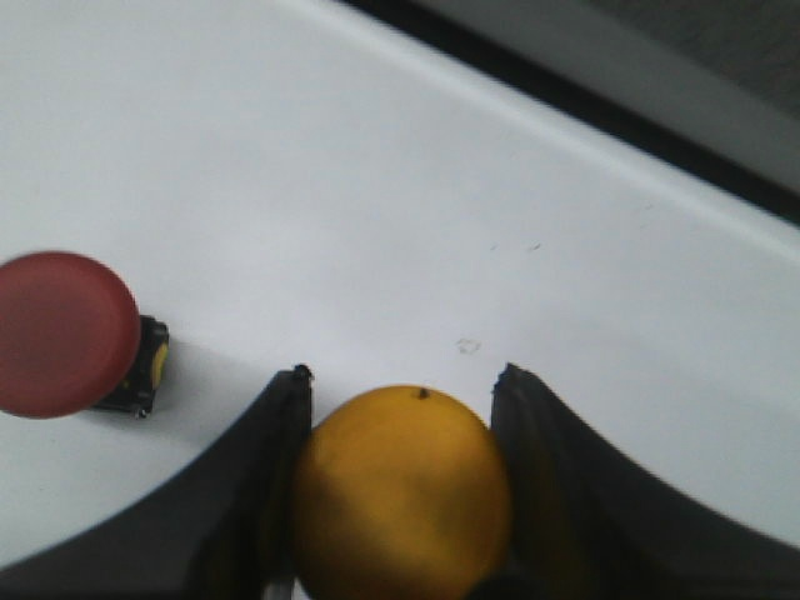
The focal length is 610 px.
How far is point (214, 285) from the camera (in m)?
0.224
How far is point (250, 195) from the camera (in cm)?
23.6
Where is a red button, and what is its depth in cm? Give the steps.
Pixel: (70, 331)
Endpoints: (69, 413), (70, 254)
Apparent size = sqrt((70 - 69)^2 + (413 - 254)^2) = 159 px
Actual size ≈ 3.7 cm
Depth = focal length * actual size / apparent size = 610 * 3.7 / 159 = 14.2 cm
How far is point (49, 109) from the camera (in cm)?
22.5
